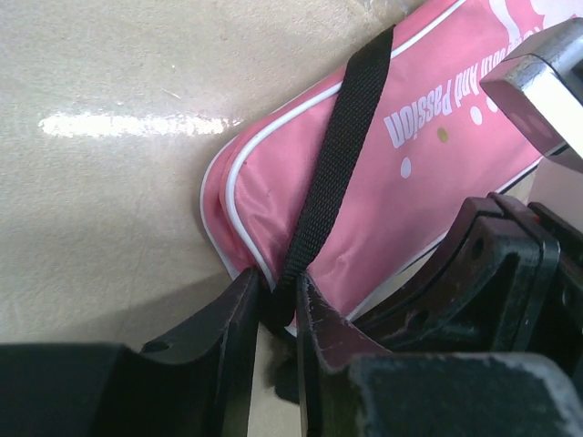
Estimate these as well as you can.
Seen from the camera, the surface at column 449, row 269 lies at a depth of 0.128 m.
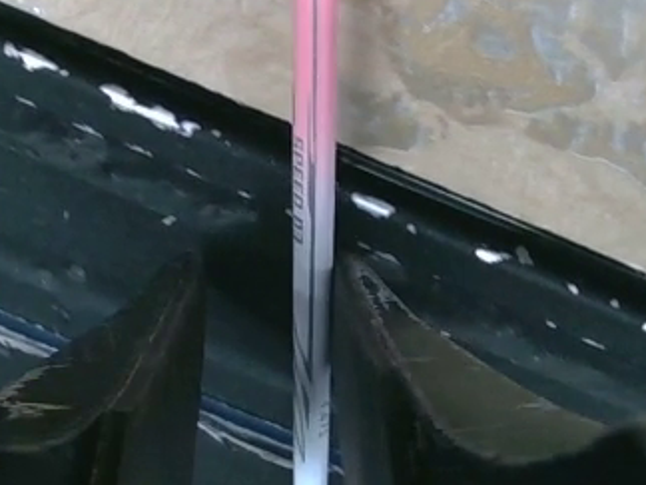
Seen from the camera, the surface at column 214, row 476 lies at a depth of 0.180 m.
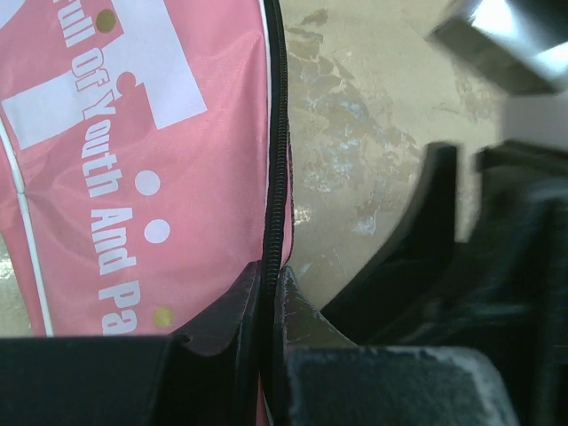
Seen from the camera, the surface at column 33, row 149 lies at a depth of 0.177 m.
